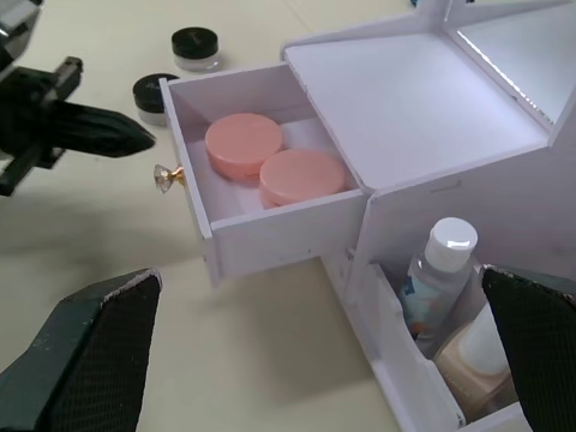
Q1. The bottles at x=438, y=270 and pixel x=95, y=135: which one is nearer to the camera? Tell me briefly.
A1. The closer one is the bottles at x=438, y=270.

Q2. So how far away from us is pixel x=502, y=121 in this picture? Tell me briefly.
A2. 29cm or so.

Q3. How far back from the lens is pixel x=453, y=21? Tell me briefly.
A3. Its depth is about 37cm.

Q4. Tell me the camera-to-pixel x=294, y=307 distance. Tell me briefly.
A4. That's 34cm.

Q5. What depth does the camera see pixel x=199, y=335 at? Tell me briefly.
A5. I'd say 32cm.

